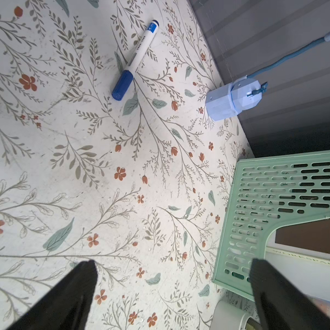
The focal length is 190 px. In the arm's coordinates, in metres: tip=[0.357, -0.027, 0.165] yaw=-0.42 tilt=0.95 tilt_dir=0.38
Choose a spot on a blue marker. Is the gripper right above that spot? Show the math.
Blue marker: at (135, 60)
Going straight down, the gripper lands at: (75, 231)
Offset right in the picture: about 0.054 m
Offset up in the picture: about 0.205 m
Picture right, in the arm's axes = (cos(yaw), sin(yaw)) = (cos(-0.42), sin(-0.42)) = (0.913, -0.408)
Picture up, in the arm's axes = (-sin(yaw), cos(yaw)) = (0.408, 0.913)
Move = offset right * picture right + offset up * picture up = 0.054 * (0.913, -0.408) + 0.205 * (0.408, 0.913) = (0.133, 0.165) m
Target = tip + move = (0.357, -0.027) + (0.133, 0.165) = (0.490, 0.138) m
Length of the move = sqrt(0.133^2 + 0.165^2) = 0.212 m
Lined up (within 0.02 m)? 0.212 >= 0.02, so no
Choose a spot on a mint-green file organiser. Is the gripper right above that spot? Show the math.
Mint-green file organiser: at (306, 186)
Going straight down, the gripper lands at: (75, 231)
Offset right in the picture: about 0.328 m
Offset up in the picture: about 0.049 m
Picture right, in the arm's axes = (cos(yaw), sin(yaw)) = (cos(-0.42), sin(-0.42)) = (0.913, -0.408)
Picture up, in the arm's axes = (-sin(yaw), cos(yaw)) = (0.408, 0.913)
Move = offset right * picture right + offset up * picture up = 0.328 * (0.913, -0.408) + 0.049 * (0.408, 0.913) = (0.319, -0.089) m
Target = tip + move = (0.357, -0.027) + (0.319, -0.089) = (0.676, -0.116) m
Length of the move = sqrt(0.319^2 + (-0.089)^2) = 0.331 m
Lined up (within 0.02 m)? 0.331 >= 0.02, so no
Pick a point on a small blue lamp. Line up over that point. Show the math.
Small blue lamp: at (232, 100)
Going straight down, the gripper lands at: (75, 231)
Offset right in the picture: about 0.240 m
Offset up in the picture: about 0.200 m
Picture right, in the arm's axes = (cos(yaw), sin(yaw)) = (cos(-0.42), sin(-0.42)) = (0.913, -0.408)
Picture up, in the arm's axes = (-sin(yaw), cos(yaw)) = (0.408, 0.913)
Move = offset right * picture right + offset up * picture up = 0.240 * (0.913, -0.408) + 0.200 * (0.408, 0.913) = (0.301, 0.085) m
Target = tip + move = (0.357, -0.027) + (0.301, 0.085) = (0.658, 0.058) m
Length of the move = sqrt(0.301^2 + 0.085^2) = 0.313 m
Lined up before the move (within 0.02 m)? 0.313 >= 0.02, so no
